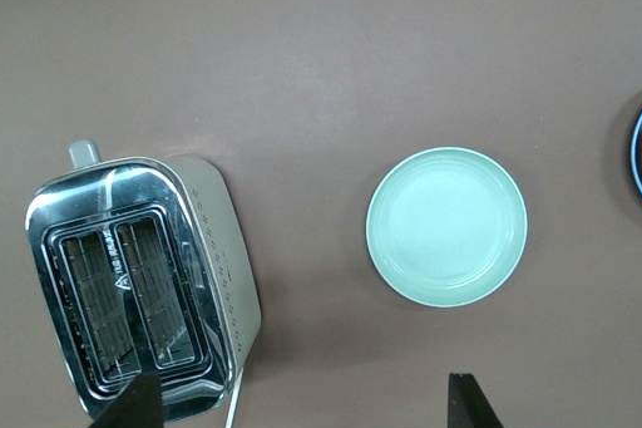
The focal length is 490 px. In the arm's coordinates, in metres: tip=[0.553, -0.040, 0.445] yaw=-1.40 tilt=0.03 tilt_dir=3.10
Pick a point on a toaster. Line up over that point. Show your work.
Toaster: pixel (142, 264)
Going straight down, the gripper lands at: (332, 207)
Gap right in the image ≈ -0.177 m
Gap up in the image ≈ -0.029 m
Image right, in the arm's axes = (cos(yaw), sin(yaw)) = (cos(-1.40), sin(-1.40)) = (0.170, -0.985)
Image up, in the arm's axes = (-sin(yaw), cos(yaw)) = (0.985, 0.170)
Move = gap right × image right + gap up × image up = -0.177 × (0.170, -0.985) + (-0.029) × (0.985, 0.170) = (-0.059, 0.169) m
Target = tip + move = (0.553, -0.040) + (-0.059, 0.169) = (0.494, 0.129) m
Length of the move = √((-0.059)² + 0.169²) = 0.179 m
Lined up before moving (within 0.02 m)? 0.179 ≥ 0.02, so no
